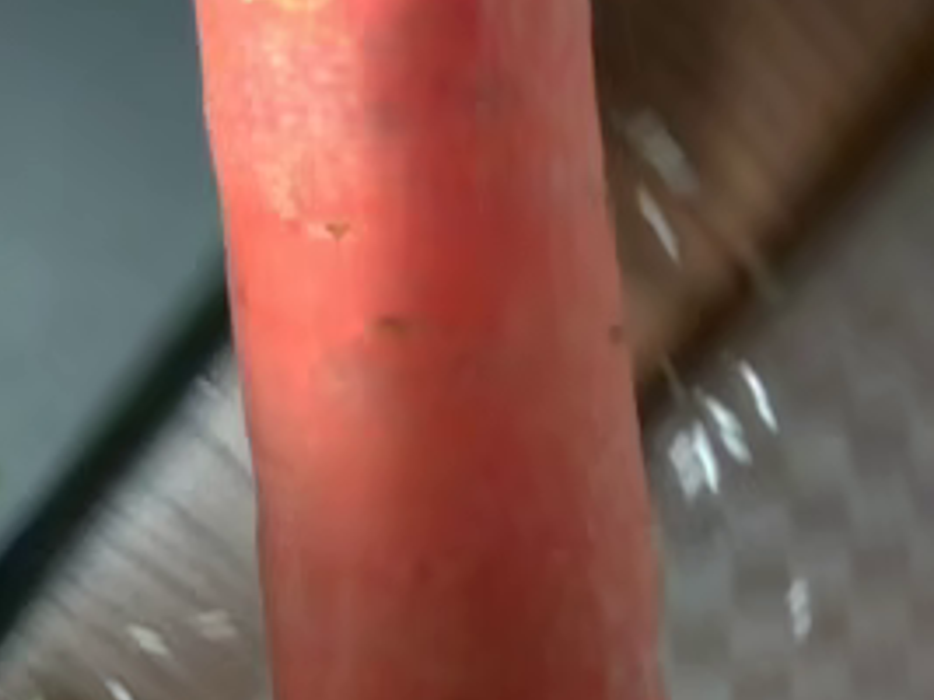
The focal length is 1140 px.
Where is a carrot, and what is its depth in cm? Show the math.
Pixel: (456, 540)
Endpoints: (251, 410), (627, 373)
Apparent span = sqrt((627 - 251)^2 + (410 - 373)^2) = 378 px
Physical span ≈ 2.7 cm
Distance from the camera = focal length * physical span / apparent span = 1140 * 2.7 / 378 = 8.1 cm
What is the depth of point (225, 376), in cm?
20.3
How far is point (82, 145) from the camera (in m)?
0.188
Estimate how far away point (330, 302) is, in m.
0.075
